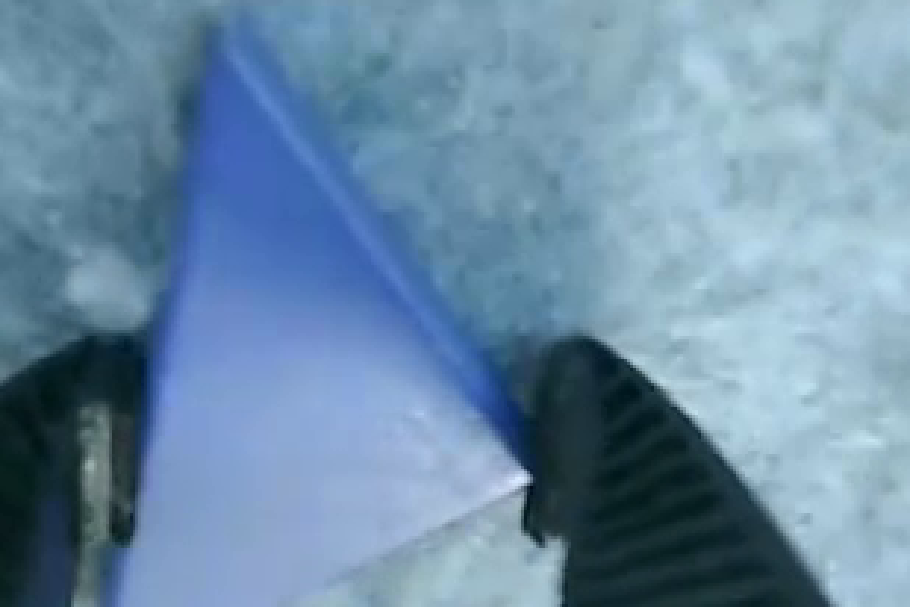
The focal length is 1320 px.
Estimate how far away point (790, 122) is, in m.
0.10
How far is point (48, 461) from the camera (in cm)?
10.2
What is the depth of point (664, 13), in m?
0.10
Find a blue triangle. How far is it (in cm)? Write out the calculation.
Location: (293, 358)
Edge pixels: (151, 352), (518, 421)
Span in pixels = √((518 - 151)² + (421 - 352)²) = 373 px
Physical span ≈ 3.1 cm
Distance from the camera = focal length · physical span / span in pixels = 1320 · 3.1 / 373 = 11.0 cm
